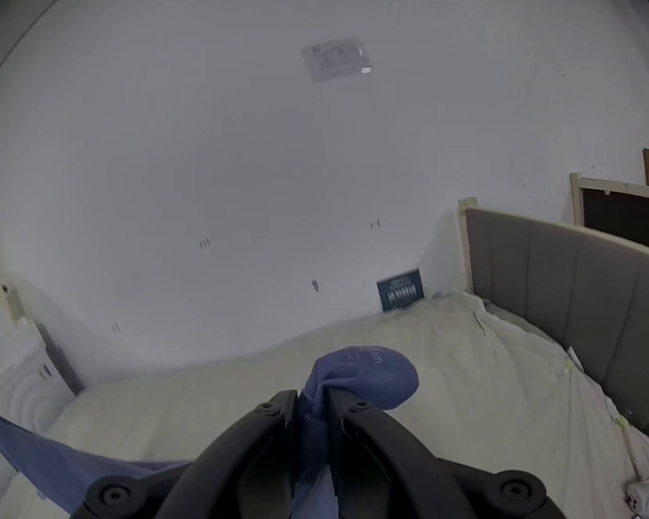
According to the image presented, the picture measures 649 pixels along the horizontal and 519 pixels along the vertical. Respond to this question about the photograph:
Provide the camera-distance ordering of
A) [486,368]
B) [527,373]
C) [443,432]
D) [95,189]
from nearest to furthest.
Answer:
[443,432] < [527,373] < [486,368] < [95,189]

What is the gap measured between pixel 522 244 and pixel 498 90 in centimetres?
79.6

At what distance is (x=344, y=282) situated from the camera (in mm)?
963

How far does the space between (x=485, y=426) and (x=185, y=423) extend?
0.793 m

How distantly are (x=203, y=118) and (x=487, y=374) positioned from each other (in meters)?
1.156

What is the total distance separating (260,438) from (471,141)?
1.139 m

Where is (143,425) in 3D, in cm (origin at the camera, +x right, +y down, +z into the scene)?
(-60.6, 54.6, 60.0)

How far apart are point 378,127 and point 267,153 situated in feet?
1.308

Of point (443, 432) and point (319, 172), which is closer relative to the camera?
point (443, 432)

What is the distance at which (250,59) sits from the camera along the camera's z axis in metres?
0.741

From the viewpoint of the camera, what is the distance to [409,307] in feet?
3.067

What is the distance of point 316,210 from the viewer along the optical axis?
2.934ft

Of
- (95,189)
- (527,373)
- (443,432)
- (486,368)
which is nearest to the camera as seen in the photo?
(443,432)

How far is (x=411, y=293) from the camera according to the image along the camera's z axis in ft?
3.250

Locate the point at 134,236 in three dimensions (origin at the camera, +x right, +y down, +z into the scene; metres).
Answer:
(-0.757, -0.108, 0.853)

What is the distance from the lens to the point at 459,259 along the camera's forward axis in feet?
3.199

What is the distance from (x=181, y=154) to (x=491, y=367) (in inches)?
45.48

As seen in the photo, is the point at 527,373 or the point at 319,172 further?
the point at 319,172

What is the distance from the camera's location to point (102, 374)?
99.6 centimetres

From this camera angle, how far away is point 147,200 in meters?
0.827

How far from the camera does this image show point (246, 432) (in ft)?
0.214

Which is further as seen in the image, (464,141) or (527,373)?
(464,141)

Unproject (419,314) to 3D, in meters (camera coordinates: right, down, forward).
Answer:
(0.334, 0.187, 0.851)
